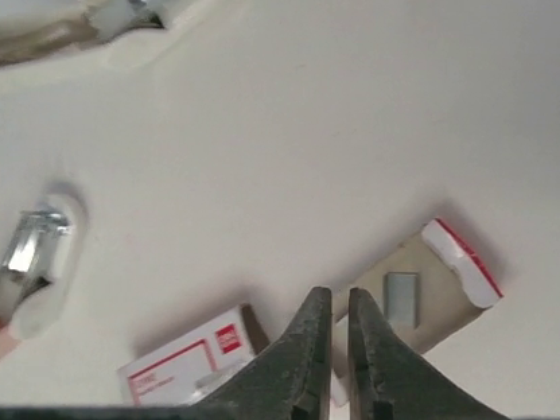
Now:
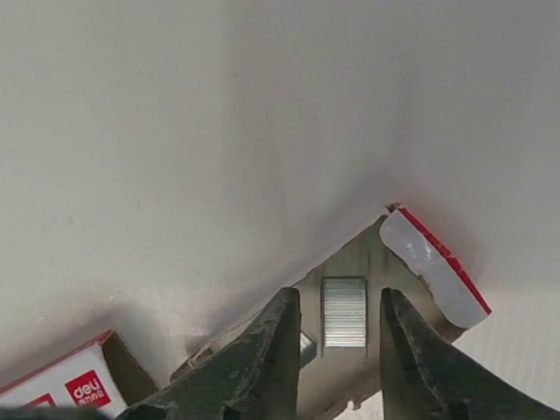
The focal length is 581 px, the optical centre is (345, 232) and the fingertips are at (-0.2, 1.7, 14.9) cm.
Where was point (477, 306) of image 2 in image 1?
[493, 292]
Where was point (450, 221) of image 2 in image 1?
[482, 228]
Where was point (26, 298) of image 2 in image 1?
[200, 276]
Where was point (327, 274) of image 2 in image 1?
[391, 268]
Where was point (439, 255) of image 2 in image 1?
[466, 254]
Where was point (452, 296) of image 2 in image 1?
[476, 285]
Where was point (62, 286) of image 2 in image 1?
[222, 269]
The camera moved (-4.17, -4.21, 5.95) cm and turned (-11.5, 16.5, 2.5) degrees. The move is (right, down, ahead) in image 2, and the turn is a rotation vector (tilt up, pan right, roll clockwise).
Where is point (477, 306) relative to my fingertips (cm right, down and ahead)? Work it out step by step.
Match in image 1: (493, 292)
Lens distortion: small
Corrected for the turn = (493, 292) rotated by (11.5, -16.5, -2.5) degrees = (322, 171)
Disparity in x = 322 - 477 = -155 px
Pixels from centre = 322 - 345 = -23 px
Depth = (focal length * move right - pixels from centre * move ahead) / disparity = (581 * (-4.17) - (-23) * 5.95) / (-155) = (-2422.77 - (-136.85)) / (-155) = -2285.92 / (-155) = 14.7 cm
Right of the camera = (x - centre x) * depth / focal length = (477 - 345) * 14.7 / 581 = 3.3 cm
Down from the camera = (y - centre y) * depth / focal length = (306 - 232) * 14.7 / 581 = 1.9 cm
Offset = (right, down, depth) - fingertips = (3.3, 1.9, 14.7) - (-0.2, 1.7, 14.9) = (3.5, 0.2, -0.2) cm
Between the fingers? maybe
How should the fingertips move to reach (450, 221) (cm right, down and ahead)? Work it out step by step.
Match in image 1: (482, 228)
Lens distortion: small
Corrected for the turn = (482, 228) rotated by (11.5, -16.5, -2.5) degrees = (310, 108)
Disparity in x = 310 - 450 = -140 px
Pixels from centre = 310 - 345 = -35 px
Depth = (focal length * move right - pixels from centre * move ahead) / disparity = (581 * (-4.17) - (-35) * 5.95) / (-140) = (-2422.77 - (-208.25)) / (-140) = -2214.52 / (-140) = 15.8 cm
Right of the camera = (x - centre x) * depth / focal length = (450 - 345) * 15.8 / 581 = 2.9 cm
Down from the camera = (y - centre y) * depth / focal length = (221 - 232) * 15.8 / 581 = -0.3 cm
Offset = (right, down, depth) - fingertips = (2.9, -0.3, 15.8) - (-0.2, 1.7, 14.9) = (3.1, -2.0, 0.9) cm
Between the fingers? no
